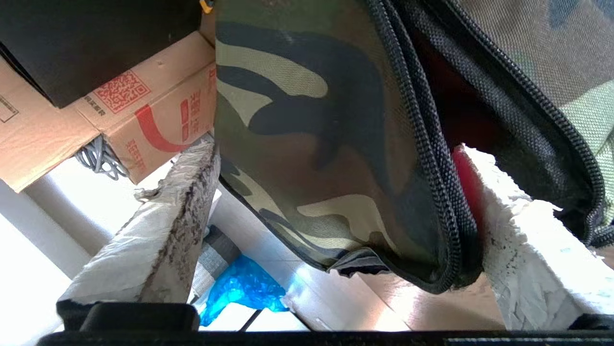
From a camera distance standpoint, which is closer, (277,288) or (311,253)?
(311,253)

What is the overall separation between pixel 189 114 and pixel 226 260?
4.982 ft

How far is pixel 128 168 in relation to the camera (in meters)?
0.574

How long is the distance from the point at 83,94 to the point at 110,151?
93 millimetres

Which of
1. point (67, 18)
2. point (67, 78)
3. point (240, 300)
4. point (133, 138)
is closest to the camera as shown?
point (67, 18)

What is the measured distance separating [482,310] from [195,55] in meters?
0.651

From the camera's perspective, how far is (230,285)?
187.3 cm

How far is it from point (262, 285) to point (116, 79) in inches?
63.61

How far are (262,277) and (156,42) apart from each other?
162.6cm

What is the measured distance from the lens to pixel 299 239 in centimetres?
34.5

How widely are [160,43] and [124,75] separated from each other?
0.240 feet

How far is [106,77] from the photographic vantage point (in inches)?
17.53

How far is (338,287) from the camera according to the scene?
1.015 metres

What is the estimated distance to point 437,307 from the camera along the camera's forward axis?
627 millimetres

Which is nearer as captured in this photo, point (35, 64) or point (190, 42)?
point (35, 64)

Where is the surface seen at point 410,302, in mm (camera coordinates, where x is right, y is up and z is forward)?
(235, -292, 708)

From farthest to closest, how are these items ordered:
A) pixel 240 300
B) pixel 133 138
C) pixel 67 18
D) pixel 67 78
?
pixel 240 300
pixel 133 138
pixel 67 78
pixel 67 18

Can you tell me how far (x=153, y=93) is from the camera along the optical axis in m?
0.479

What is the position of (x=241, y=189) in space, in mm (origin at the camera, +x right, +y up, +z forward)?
(-77, -16, 357)

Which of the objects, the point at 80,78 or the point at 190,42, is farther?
the point at 190,42

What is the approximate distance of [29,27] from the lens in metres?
0.293

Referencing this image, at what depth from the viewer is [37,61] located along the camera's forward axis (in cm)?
33.1

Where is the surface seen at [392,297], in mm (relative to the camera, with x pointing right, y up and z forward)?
(206, -299, 756)
